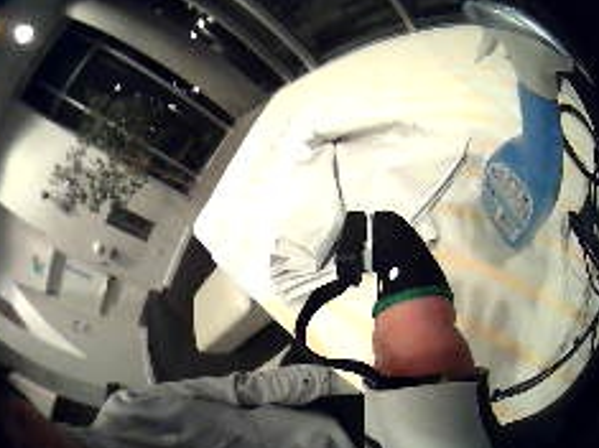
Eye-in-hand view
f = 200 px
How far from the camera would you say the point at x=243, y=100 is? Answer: Approximately 238.5 centimetres.
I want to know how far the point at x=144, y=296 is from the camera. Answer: About 262.5 centimetres from the camera.
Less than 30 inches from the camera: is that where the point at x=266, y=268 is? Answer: yes
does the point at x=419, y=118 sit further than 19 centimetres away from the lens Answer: yes
